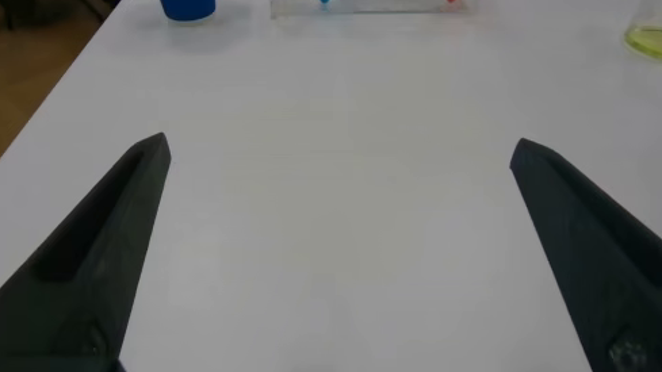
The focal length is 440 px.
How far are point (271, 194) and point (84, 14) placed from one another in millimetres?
2354

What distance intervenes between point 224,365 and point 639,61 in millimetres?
468

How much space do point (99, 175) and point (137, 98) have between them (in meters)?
0.097

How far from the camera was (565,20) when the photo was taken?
500 millimetres

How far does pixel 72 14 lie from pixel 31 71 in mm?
550

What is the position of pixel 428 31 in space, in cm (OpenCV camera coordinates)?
(10.6, -16.8, 47.6)

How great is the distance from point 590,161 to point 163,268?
313mm

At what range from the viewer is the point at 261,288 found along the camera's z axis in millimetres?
255

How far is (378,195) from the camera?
0.308 metres

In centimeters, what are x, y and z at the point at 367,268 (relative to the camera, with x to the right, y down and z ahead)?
(2.1, 4.9, 26.7)

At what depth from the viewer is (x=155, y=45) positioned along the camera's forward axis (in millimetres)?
448

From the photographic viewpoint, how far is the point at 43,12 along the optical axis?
211.9cm

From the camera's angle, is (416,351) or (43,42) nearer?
(416,351)

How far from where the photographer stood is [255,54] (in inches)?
17.13

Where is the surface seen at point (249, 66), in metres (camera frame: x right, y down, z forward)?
(-0.080, -0.117, 0.421)

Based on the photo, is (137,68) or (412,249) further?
(137,68)

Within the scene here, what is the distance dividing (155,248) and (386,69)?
0.269 meters

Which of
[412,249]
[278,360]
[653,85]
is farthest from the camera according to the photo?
[653,85]

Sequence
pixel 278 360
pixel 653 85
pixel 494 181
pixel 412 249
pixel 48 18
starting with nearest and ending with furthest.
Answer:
pixel 278 360
pixel 412 249
pixel 494 181
pixel 653 85
pixel 48 18

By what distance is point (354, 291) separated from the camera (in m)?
0.256

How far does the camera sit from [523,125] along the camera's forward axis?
0.365 meters

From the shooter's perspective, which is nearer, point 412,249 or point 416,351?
point 416,351

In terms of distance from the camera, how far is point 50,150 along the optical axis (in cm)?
33.0
